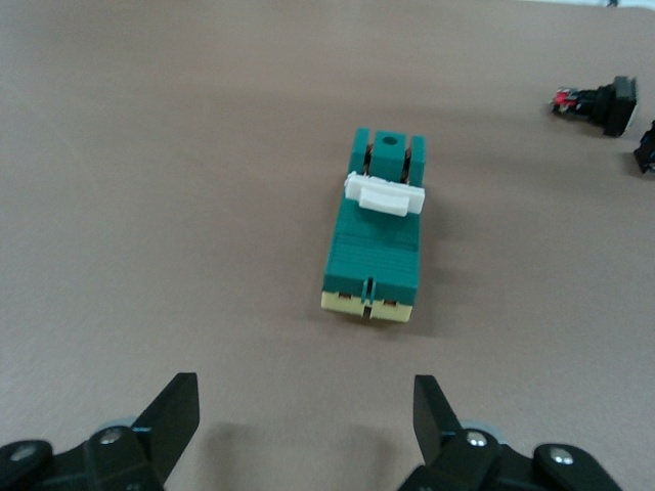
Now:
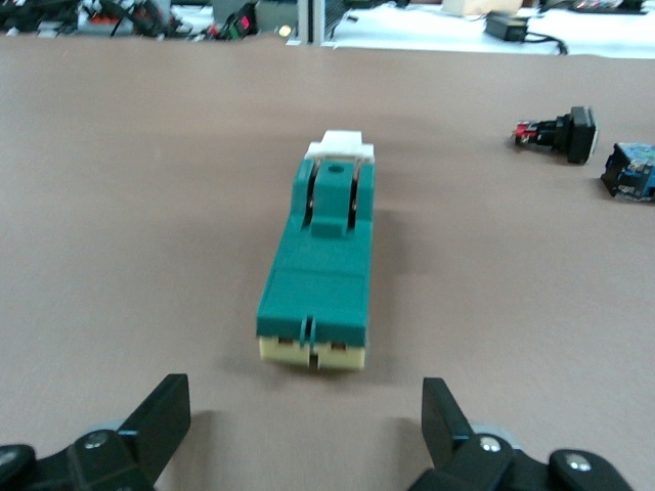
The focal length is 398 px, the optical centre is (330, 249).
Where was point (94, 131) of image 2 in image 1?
[142, 77]
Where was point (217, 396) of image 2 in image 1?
[287, 337]
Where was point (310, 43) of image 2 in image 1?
out of view
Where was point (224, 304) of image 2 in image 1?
[285, 258]
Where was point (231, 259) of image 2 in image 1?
[287, 216]
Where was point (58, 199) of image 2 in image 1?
[122, 150]
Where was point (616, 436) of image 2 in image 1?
[615, 388]
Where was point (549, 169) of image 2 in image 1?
[583, 140]
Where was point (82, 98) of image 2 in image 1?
[123, 39]
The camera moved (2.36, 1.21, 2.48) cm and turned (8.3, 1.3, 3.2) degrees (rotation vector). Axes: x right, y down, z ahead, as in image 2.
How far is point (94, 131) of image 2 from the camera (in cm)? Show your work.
Same point in image 1: (142, 77)
Lens distortion: small
Without the rotation = (142, 77) rotated by (-8.3, -1.3, -3.2) degrees = (133, 151)
Parallax in x = 133 - 94 = 39 px
Pixels from centre = 133 - 330 = -197 px
Depth = (focal length * move right - pixels from centre * move ahead) / parallax = (398 * 2.36 - (-197) * 2.48) / 39 = (939.28 - (-488.56)) / 39 = 1427.84 / 39 = 36.6 cm
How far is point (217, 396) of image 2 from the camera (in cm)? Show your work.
Same point in image 1: (287, 337)
Lens distortion: small
Without the rotation = (287, 337) rotated by (-8.3, -1.3, -3.2) degrees = (283, 403)
Parallax in x = 283 - 217 = 66 px
Pixels from centre = 283 - 330 = -47 px
Depth = (focal length * move right - pixels from centre * move ahead) / parallax = (398 * 2.36 - (-47) * 2.48) / 66 = (939.28 - (-116.56)) / 66 = 1055.84 / 66 = 16.0 cm
